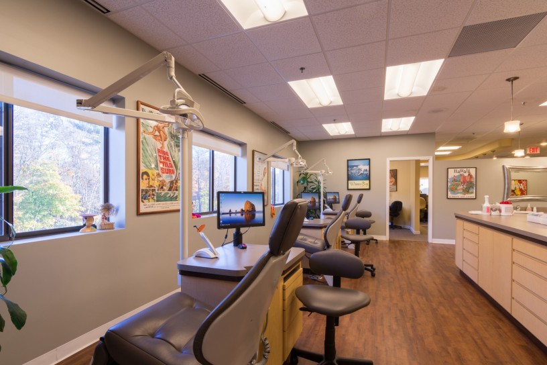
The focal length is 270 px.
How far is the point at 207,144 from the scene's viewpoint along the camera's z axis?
3.83 metres

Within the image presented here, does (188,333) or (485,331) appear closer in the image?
(188,333)

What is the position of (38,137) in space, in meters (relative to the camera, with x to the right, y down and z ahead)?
(-1.75, -0.34, 2.01)

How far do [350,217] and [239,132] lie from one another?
253cm

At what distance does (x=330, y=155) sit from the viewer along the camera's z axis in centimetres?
759

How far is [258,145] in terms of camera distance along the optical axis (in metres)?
5.29

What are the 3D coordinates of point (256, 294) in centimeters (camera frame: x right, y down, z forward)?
(-6, 40, 96)

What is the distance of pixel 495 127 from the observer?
5980mm

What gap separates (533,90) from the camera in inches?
147

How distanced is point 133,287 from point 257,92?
2.93 metres

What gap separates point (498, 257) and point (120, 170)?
378cm

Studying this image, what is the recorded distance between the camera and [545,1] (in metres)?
2.04

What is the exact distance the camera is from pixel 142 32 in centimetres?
247

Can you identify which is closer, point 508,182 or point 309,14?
point 309,14

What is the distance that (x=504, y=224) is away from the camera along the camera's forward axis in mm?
2643

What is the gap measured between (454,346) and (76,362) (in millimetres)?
2847

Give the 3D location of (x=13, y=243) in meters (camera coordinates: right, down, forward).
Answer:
(-1.65, 0.38, 1.71)

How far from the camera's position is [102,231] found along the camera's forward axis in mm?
2232

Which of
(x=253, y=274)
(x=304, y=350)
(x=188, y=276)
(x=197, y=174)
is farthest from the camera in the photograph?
(x=197, y=174)

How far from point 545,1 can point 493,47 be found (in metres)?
0.67

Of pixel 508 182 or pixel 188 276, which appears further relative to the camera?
pixel 508 182

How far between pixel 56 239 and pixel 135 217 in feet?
2.19

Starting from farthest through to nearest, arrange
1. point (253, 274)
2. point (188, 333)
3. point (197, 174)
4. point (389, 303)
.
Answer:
1. point (197, 174)
2. point (389, 303)
3. point (188, 333)
4. point (253, 274)
